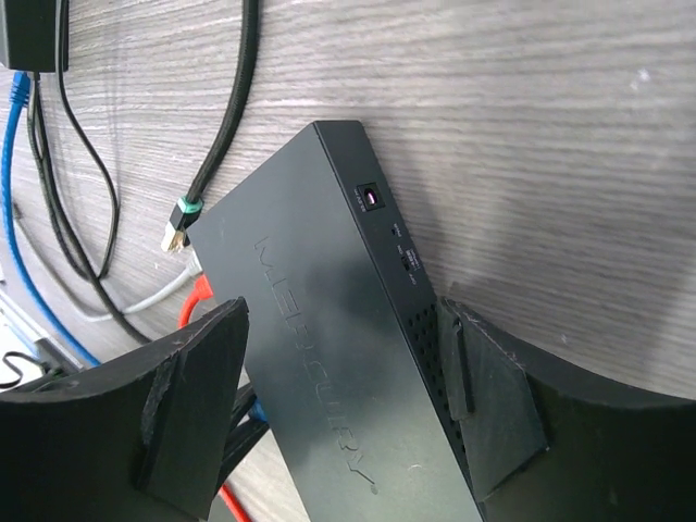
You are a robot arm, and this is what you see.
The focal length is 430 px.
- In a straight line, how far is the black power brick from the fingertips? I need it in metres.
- Something like 0.282 m.
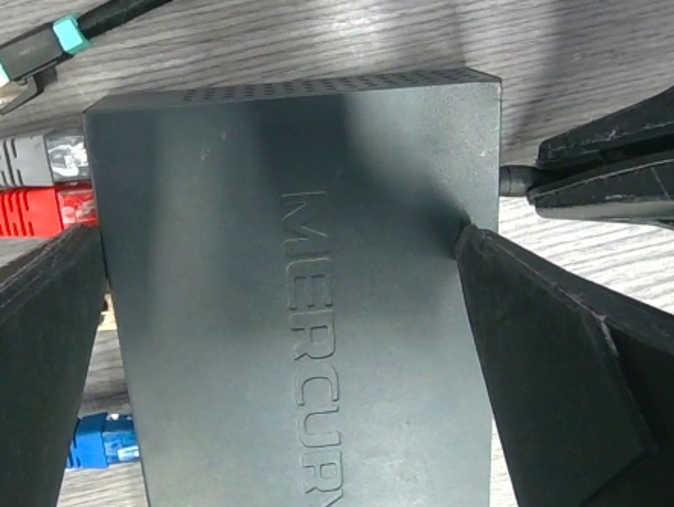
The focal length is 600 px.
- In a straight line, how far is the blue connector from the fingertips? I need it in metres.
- Something like 0.082 m.
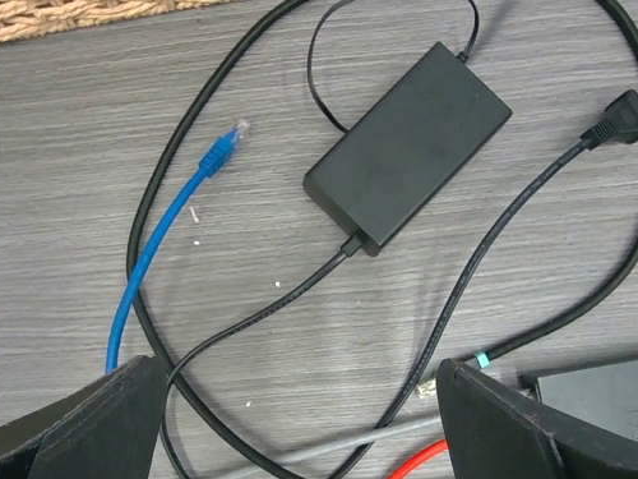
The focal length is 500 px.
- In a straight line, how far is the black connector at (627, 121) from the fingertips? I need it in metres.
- Something like 0.258 m.
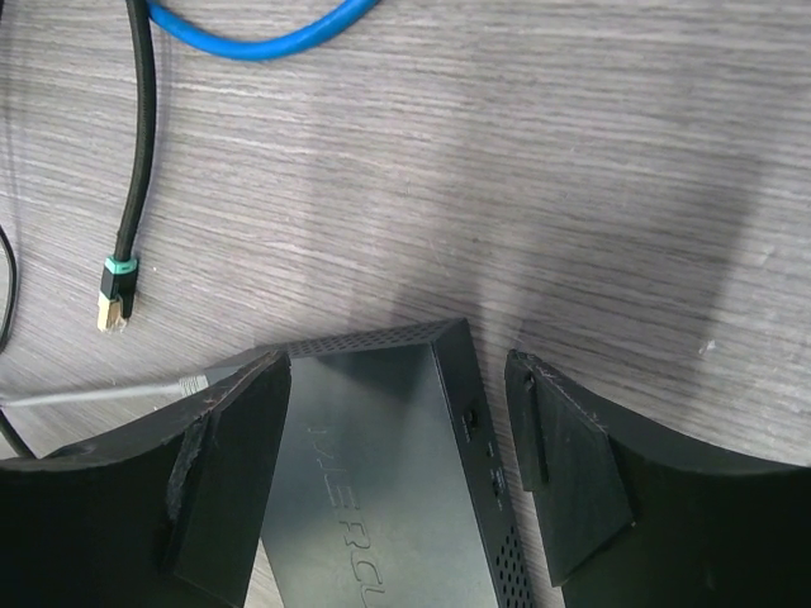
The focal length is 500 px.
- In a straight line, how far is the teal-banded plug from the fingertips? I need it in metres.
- Something like 0.157 m.
